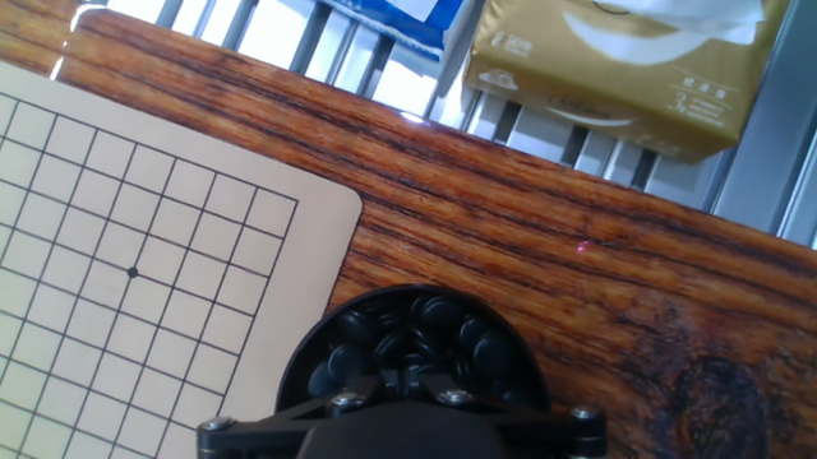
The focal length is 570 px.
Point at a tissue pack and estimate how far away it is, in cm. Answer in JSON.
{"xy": [647, 80], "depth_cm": 26.4}
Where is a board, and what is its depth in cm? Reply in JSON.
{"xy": [174, 237], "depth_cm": 31.8}
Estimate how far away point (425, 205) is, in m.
0.318
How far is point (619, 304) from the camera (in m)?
0.314
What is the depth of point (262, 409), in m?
0.312
